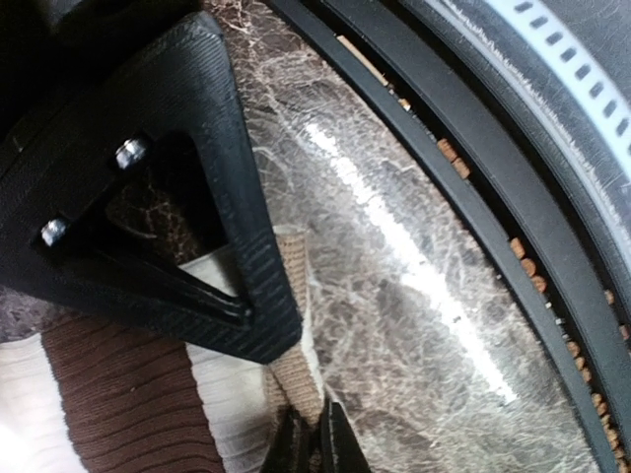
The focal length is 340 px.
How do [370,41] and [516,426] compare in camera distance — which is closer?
[516,426]

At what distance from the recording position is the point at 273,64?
0.378 ft

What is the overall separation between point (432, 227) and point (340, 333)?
0.149 ft

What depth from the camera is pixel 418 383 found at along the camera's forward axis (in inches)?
3.90

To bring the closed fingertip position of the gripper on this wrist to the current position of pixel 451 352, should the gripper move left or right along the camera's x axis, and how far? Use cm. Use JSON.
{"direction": "right", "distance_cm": 4.5}

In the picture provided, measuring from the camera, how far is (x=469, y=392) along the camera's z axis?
0.322 feet

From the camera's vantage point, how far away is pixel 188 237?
106 mm

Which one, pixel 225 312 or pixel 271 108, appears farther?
pixel 271 108

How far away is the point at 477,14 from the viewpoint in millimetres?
116

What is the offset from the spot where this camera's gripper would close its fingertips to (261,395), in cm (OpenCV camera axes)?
(-1.6, -0.6, 0.3)

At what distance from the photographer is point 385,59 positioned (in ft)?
0.378

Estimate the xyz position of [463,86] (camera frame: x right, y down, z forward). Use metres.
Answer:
(0.061, -0.059, 0.113)

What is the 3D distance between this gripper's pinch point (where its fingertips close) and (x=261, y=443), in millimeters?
21

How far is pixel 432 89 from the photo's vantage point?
0.371ft

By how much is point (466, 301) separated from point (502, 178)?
46 mm

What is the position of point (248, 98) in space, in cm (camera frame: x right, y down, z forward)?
(-2.1, -5.0, 11.3)

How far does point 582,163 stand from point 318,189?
0.363ft

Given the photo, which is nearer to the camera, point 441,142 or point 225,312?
point 225,312

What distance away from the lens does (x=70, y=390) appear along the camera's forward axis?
0.324 ft

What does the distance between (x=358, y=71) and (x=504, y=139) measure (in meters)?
0.061

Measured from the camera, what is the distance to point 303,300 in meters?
0.099

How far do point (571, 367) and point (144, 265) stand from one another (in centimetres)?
15.3

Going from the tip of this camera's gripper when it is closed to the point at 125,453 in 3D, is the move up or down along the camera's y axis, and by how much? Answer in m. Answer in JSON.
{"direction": "down", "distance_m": 0.025}

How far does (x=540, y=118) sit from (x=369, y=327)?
0.108 meters

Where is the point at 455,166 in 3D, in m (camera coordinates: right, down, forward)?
(0.055, -0.027, 0.115)
